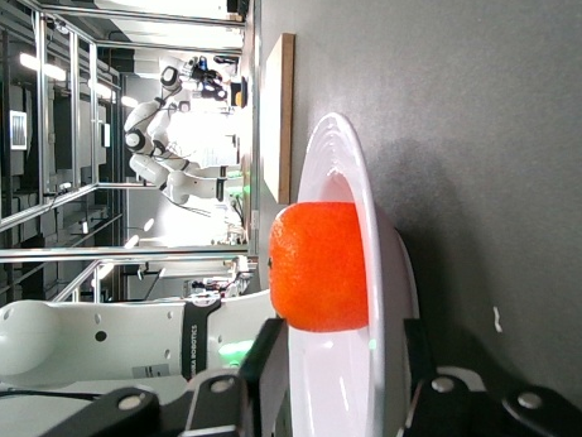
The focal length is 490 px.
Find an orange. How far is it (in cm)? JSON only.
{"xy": [317, 274], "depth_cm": 20.8}
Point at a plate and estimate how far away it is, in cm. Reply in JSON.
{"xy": [349, 373], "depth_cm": 28.8}
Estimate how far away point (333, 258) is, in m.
0.209
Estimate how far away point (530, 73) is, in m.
0.141
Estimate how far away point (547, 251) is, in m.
0.133
